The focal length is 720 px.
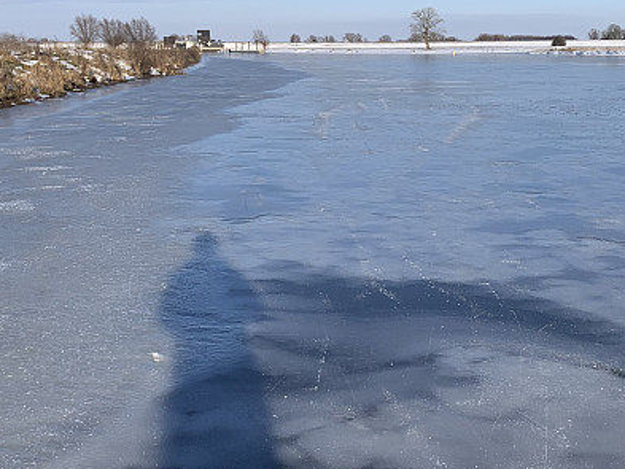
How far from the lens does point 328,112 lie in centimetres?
1613

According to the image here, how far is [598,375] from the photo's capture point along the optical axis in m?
3.16

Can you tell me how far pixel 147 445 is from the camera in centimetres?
273

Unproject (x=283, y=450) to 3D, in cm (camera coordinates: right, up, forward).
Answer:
(-10, -78, 268)

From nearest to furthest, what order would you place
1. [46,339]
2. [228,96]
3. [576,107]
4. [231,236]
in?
[46,339] → [231,236] → [576,107] → [228,96]

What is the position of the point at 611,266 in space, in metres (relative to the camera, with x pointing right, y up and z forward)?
(1.96, -0.21, 4.64)

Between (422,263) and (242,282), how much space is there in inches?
47.3

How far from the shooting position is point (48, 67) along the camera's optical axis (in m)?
24.2

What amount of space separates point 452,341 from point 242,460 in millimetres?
1378

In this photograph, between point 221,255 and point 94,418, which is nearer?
point 94,418

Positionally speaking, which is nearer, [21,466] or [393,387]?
[21,466]

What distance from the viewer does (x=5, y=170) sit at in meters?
8.65

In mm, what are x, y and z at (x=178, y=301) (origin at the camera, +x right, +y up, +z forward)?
(-760, -376, 4220)

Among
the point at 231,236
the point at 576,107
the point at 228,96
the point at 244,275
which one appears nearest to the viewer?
the point at 244,275

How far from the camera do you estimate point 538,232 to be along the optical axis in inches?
216

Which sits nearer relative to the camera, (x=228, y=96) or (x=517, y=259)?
(x=517, y=259)

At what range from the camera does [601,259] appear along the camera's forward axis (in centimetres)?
477

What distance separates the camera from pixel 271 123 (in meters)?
13.9

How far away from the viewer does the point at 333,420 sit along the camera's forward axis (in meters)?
2.88

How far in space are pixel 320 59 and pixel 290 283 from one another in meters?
66.9

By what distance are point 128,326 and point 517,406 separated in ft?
6.64

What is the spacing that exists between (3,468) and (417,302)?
89.0 inches

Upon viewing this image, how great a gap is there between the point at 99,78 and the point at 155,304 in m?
26.2
